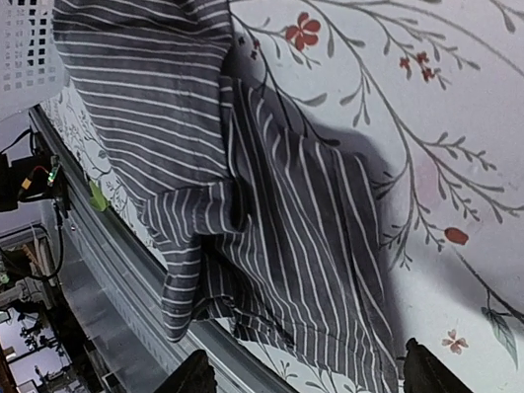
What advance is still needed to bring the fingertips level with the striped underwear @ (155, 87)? 0.076 m from the fingertips.
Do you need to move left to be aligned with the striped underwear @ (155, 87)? yes
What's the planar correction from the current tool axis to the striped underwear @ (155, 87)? The gripper should go 0.065 m to the left and 0.073 m up.
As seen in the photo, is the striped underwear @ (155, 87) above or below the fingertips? The striped underwear @ (155, 87) appears above the fingertips in the photo.
